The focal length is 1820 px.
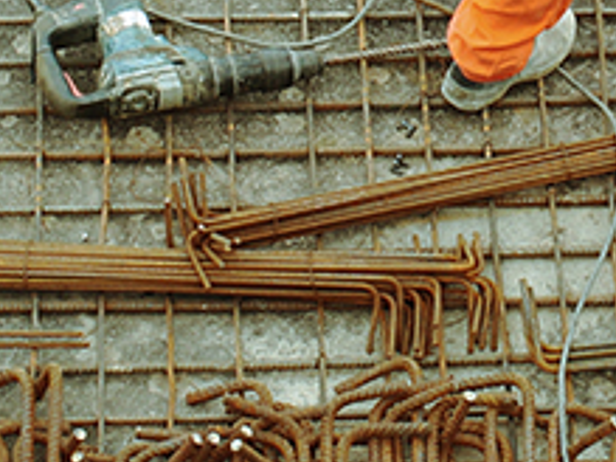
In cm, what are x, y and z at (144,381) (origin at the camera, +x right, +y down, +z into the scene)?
(-45, 41, 507)

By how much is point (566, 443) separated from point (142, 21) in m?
1.69

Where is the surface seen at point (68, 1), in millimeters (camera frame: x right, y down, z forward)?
(-721, -691, 5456)

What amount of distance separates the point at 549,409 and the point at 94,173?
57.9 inches

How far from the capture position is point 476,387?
4.83m

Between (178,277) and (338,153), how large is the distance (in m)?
0.63

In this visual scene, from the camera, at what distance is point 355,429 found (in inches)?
187

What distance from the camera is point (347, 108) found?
542 cm

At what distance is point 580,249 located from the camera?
5.28 m

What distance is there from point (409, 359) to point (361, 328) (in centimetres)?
29

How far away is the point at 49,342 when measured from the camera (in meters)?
5.09

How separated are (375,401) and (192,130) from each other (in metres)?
0.99

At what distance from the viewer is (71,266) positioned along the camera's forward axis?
5.08 metres

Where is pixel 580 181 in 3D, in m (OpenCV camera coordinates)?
(0.80, -0.15, 5.36)

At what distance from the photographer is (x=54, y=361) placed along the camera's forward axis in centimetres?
509

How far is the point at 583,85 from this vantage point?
5456 millimetres

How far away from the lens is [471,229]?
529 centimetres

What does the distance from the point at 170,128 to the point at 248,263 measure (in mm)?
511
